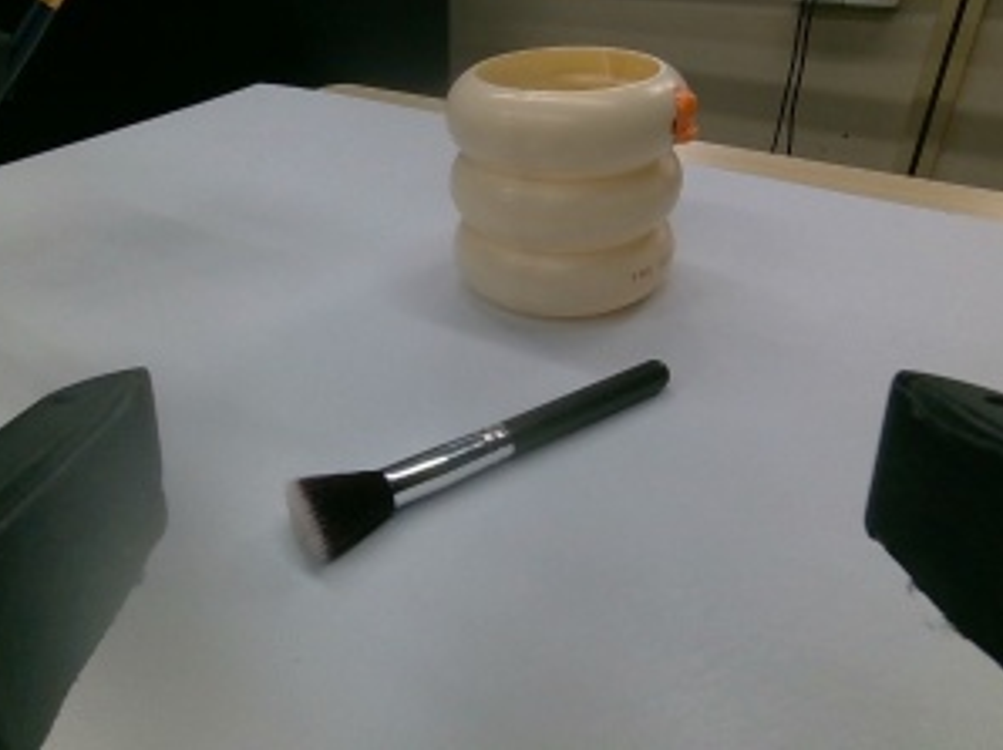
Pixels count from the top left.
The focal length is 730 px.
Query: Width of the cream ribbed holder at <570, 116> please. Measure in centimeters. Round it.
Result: About 10 centimeters across.
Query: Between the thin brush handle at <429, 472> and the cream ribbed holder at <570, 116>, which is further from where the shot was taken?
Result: Farther: the cream ribbed holder
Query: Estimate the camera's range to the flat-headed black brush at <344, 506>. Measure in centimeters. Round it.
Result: Somewhere near 22 centimeters.
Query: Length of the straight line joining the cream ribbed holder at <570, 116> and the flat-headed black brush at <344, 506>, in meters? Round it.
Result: Looks like 0.16 meters.
